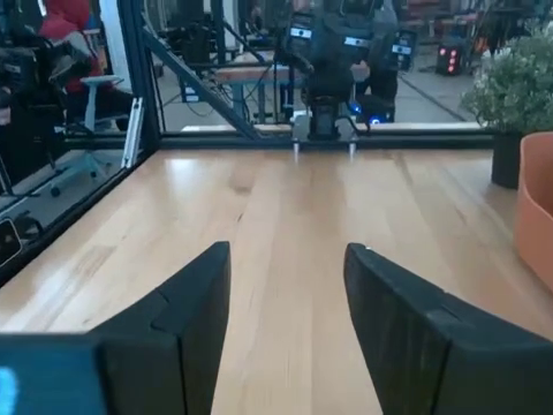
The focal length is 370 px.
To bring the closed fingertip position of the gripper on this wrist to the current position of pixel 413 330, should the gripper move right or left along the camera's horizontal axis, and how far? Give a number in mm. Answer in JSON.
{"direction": "right", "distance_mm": 22}

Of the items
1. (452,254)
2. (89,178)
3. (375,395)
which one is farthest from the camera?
(89,178)

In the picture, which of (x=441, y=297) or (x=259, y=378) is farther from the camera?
(x=259, y=378)

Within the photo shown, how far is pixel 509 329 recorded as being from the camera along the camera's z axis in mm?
65

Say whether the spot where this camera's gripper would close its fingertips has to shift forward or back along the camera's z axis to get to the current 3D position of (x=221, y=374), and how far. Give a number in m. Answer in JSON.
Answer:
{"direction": "forward", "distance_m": 0.172}

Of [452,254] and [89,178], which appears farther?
[89,178]

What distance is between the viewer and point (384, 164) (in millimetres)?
670

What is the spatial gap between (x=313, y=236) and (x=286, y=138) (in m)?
0.343

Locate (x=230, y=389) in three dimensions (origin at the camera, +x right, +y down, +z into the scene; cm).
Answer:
(-3.3, 13.2, 26.9)

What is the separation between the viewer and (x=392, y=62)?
55.2 centimetres

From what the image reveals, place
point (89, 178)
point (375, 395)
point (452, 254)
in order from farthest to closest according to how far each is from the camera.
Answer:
point (89, 178), point (452, 254), point (375, 395)

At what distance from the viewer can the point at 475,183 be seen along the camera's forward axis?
58.5cm

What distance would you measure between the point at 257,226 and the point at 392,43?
324 millimetres

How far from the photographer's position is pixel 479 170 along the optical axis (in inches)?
24.89

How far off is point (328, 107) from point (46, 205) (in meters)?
0.513

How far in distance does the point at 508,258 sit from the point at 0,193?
308.8cm

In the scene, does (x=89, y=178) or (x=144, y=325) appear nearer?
(x=144, y=325)

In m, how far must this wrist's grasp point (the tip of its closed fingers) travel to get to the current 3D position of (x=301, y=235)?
0.354

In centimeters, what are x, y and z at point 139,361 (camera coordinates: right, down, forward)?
(-1.6, 1.8, 4.2)

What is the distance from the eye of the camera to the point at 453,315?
0.224ft

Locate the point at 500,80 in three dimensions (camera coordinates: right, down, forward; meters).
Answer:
(0.285, -0.163, 0.493)

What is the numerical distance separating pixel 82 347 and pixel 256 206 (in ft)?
1.650

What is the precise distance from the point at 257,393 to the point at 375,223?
0.925ft

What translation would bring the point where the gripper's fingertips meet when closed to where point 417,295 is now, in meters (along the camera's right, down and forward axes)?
(0.024, -0.001, -0.034)

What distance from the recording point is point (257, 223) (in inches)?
19.33

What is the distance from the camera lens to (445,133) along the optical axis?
2.467ft

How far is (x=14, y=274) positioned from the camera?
1.330 feet
